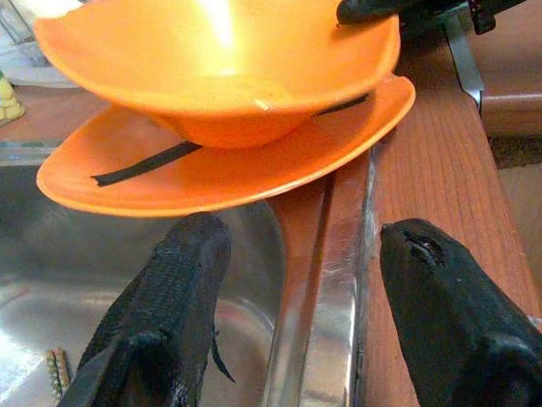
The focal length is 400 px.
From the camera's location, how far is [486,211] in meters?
0.19

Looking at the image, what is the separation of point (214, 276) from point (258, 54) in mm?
247

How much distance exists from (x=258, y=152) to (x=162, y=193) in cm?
6.1

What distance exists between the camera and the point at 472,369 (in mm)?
62

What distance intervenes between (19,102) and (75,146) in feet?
0.66

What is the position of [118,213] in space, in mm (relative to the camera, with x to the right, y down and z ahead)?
(-72, 5, 183)

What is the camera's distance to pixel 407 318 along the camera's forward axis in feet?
0.28

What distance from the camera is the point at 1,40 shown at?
502 mm

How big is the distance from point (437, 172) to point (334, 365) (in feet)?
0.41

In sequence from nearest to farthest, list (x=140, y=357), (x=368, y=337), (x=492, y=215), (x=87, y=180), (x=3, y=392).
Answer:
(x=140, y=357) → (x=368, y=337) → (x=492, y=215) → (x=87, y=180) → (x=3, y=392)

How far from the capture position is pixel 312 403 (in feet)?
0.43

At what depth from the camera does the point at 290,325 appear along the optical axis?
6.16 inches

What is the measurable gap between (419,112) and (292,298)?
16.4 cm

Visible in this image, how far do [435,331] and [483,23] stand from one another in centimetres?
24.8

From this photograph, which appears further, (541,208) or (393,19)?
(541,208)

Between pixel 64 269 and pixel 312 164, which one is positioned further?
pixel 64 269

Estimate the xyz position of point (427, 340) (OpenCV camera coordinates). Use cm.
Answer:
(3.0, 2.7, 7.6)

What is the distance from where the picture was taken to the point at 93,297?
1.240 feet

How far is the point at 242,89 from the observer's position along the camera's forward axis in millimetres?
288

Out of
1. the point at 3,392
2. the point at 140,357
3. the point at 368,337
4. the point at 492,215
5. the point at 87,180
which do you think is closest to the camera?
the point at 140,357

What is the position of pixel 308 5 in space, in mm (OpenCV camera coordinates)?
(28, -145, 286)

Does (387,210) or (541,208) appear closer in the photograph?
(387,210)

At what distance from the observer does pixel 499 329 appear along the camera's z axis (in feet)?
0.20
